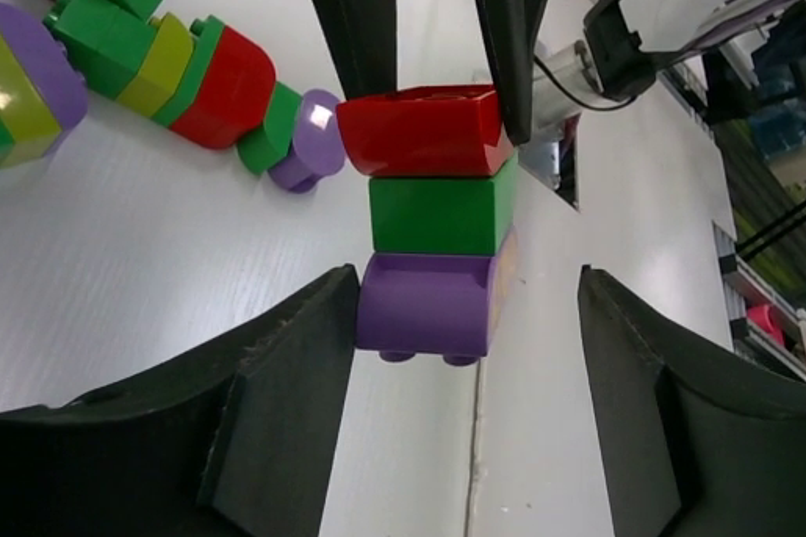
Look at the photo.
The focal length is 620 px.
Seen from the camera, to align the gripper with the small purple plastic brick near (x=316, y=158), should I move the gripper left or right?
Left
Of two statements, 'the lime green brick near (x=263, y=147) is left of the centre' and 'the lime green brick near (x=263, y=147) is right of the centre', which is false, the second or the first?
The second
